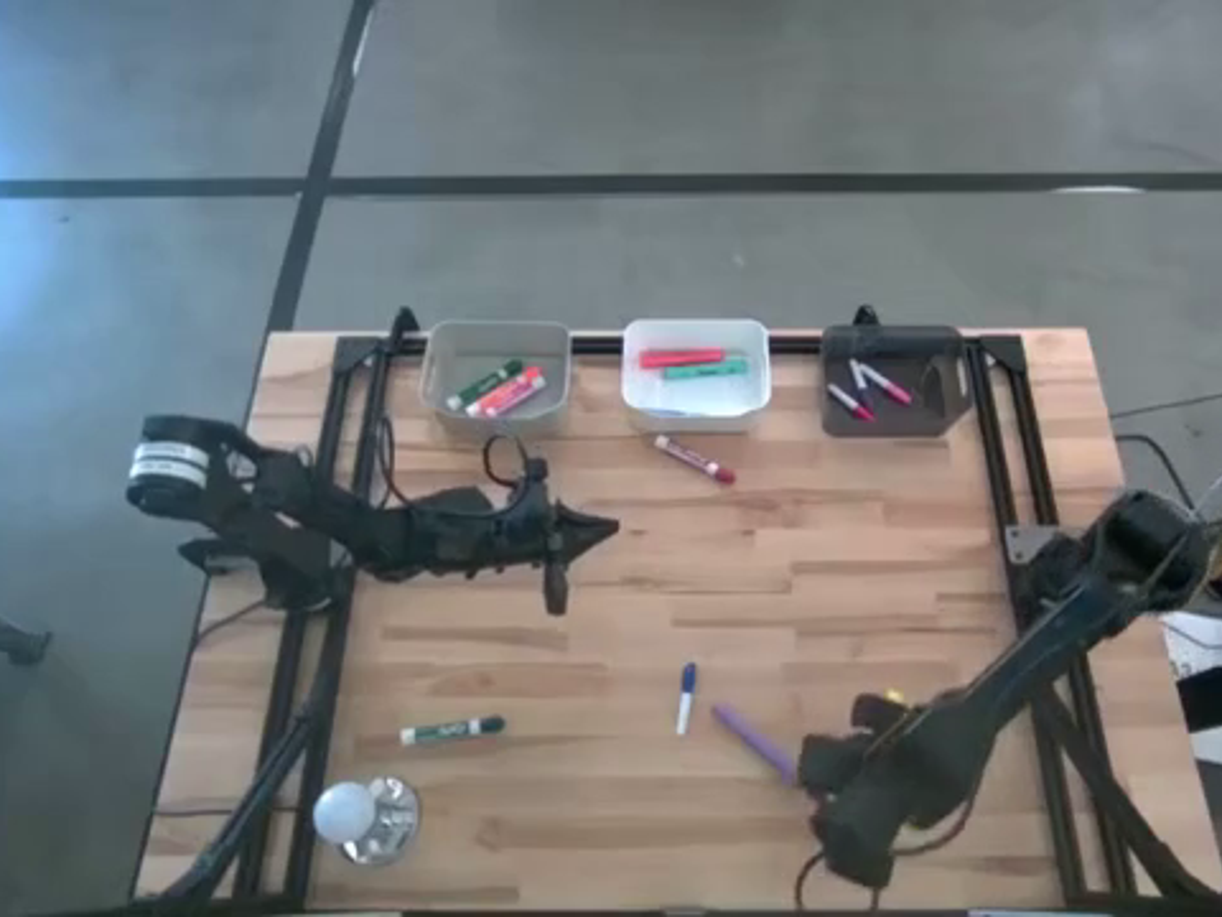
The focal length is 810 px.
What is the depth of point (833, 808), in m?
0.715
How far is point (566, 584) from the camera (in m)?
0.865
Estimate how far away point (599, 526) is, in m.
0.942
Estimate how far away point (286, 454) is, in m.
0.733
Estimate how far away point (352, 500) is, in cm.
80.7
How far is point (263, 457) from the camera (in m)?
0.729
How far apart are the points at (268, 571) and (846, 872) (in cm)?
67.4
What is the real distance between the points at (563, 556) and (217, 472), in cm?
35.7
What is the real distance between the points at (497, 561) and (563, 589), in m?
0.091
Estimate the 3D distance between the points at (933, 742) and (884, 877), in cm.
19.9
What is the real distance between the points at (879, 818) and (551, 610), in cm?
38.7
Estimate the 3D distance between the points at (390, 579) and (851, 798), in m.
0.521
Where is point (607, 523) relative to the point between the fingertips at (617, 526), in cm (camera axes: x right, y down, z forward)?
-1.1, -0.4, -0.9
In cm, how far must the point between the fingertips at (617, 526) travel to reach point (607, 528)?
1.8
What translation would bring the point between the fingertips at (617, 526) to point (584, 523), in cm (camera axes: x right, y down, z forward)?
-3.8, -0.4, -1.5
